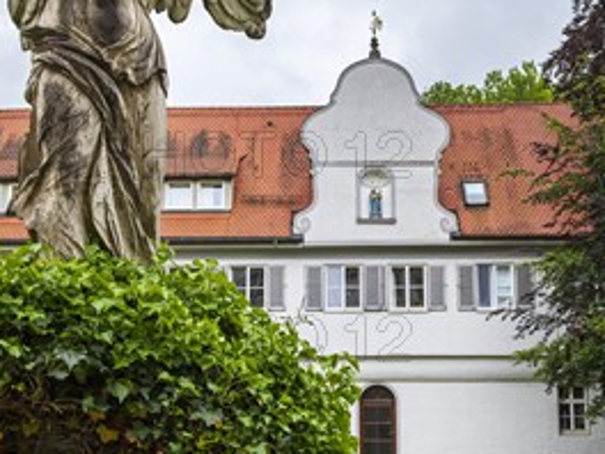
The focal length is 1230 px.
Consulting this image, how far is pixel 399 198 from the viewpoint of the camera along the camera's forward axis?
113ft

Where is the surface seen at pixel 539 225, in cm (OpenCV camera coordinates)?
(660, -3, 3402)

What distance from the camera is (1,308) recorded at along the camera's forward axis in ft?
19.3

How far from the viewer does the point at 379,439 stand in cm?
3389

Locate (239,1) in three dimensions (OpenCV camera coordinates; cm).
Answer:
(-43, -155, 841)

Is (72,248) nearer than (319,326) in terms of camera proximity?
Yes

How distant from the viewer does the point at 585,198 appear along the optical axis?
28.7 metres

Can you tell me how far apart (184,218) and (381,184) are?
565 cm

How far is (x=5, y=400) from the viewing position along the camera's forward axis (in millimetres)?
5835

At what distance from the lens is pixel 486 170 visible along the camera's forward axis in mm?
35653

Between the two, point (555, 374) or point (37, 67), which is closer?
point (37, 67)

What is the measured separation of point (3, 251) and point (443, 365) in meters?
27.7

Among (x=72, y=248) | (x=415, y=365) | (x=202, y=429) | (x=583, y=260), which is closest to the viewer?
(x=202, y=429)

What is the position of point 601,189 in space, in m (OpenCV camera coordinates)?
(6.90, -0.87, 28.16)

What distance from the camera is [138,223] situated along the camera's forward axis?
7.47 metres

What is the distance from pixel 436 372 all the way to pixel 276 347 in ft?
91.3

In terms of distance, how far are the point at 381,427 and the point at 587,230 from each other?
858cm

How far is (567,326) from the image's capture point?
28.9 meters

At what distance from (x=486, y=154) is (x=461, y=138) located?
991 mm

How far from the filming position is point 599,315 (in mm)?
27283

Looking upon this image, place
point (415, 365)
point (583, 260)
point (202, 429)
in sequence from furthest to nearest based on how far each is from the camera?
point (415, 365) → point (583, 260) → point (202, 429)

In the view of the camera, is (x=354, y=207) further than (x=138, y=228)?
Yes

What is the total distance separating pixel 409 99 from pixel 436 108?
1826 millimetres
